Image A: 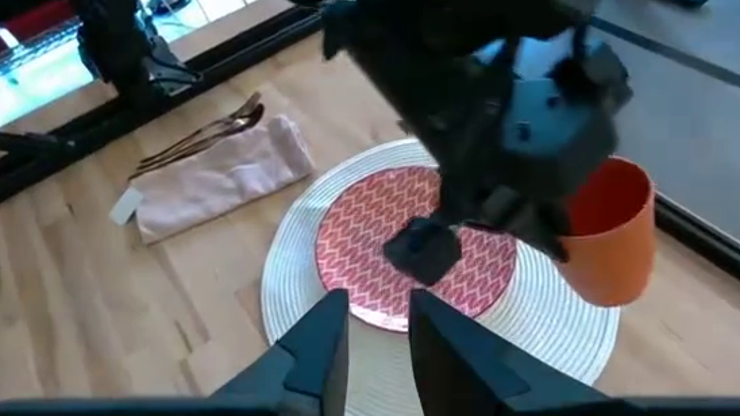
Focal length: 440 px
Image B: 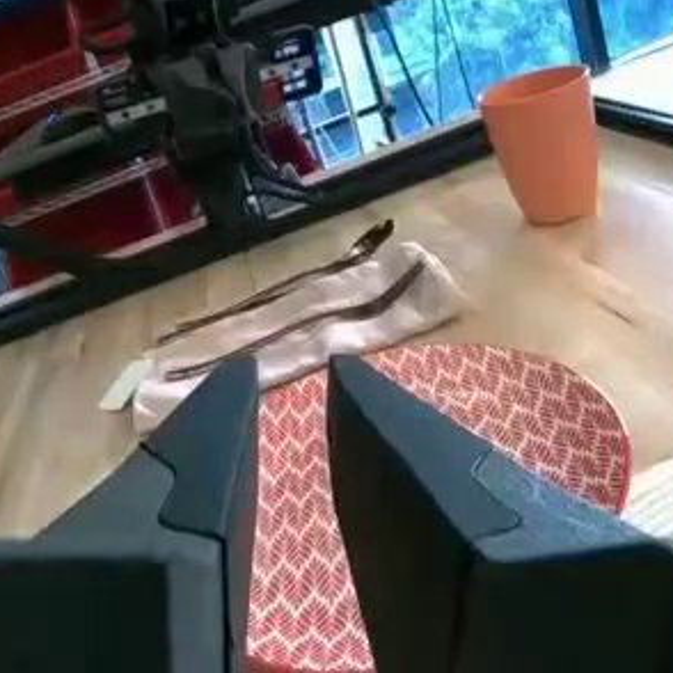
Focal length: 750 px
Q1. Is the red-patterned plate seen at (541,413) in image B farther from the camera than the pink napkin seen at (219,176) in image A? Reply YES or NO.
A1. NO

